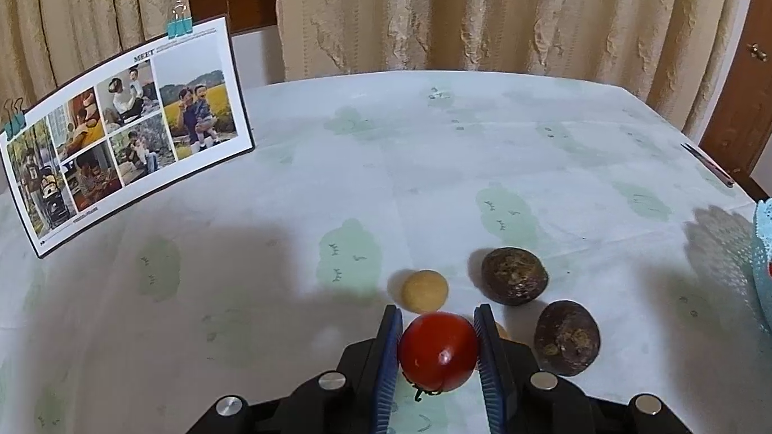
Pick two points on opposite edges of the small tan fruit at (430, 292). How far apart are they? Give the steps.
True size ≈ 2.8 cm
Edges: (399, 292), (448, 292)
Size in pixels = 448 - 399 = 49 px
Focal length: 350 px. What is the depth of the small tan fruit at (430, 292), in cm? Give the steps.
Depth = focal length · true size / size in pixels = 350 · 2.8 / 49 = 20.0 cm
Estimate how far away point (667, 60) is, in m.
0.725
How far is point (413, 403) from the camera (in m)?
0.159
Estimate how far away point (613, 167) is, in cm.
33.2
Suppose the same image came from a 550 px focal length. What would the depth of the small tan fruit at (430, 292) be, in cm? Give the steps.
Depth = focal length · true size / size in pixels = 550 · 2.8 / 49 = 31.4 cm
